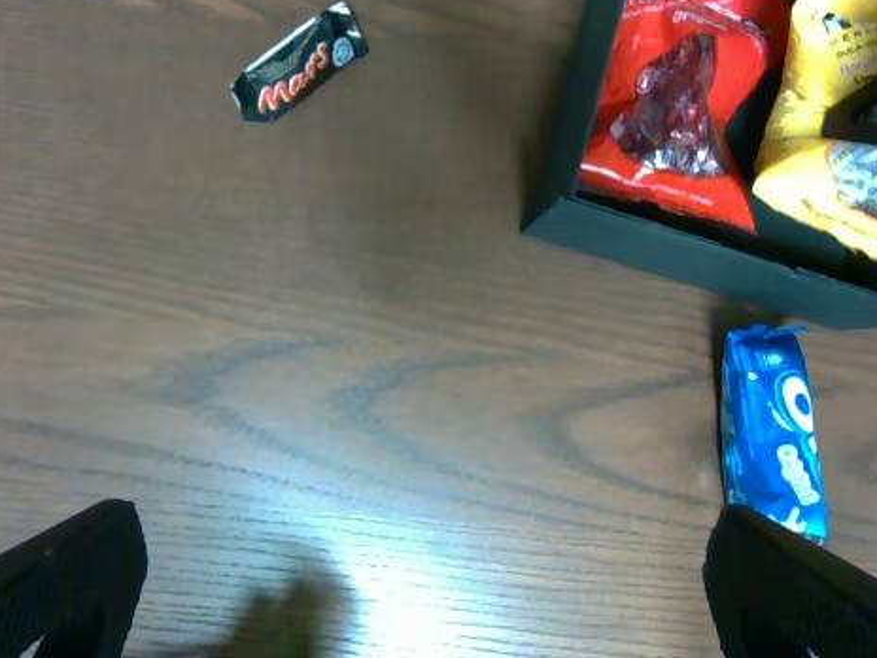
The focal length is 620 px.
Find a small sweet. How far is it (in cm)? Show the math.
Location: (299, 63)
Endpoints: (241, 107), (357, 22)
Span in the image = sqrt((357 - 241)**2 + (107 - 22)**2) = 144 px
Actual span ~ 8.1 cm
Distance = focal length * actual span / span in the image = 620 * 8.1 / 144 = 34.9 cm
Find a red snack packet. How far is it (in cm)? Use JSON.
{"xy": [690, 61], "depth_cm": 32.8}
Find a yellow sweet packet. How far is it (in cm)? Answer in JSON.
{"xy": [851, 188], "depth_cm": 29.6}
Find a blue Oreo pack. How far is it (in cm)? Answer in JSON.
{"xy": [770, 450], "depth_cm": 32.3}
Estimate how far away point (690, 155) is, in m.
0.322
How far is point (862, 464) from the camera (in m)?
0.366
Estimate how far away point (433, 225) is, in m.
0.357
